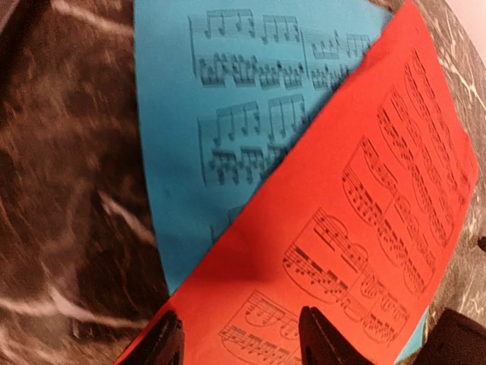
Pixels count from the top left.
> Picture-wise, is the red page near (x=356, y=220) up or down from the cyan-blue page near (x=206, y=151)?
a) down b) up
a
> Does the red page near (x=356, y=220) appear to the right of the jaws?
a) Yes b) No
a
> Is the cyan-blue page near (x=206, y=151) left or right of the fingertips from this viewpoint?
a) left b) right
a
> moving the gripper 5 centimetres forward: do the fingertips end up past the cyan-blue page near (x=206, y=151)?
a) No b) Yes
b
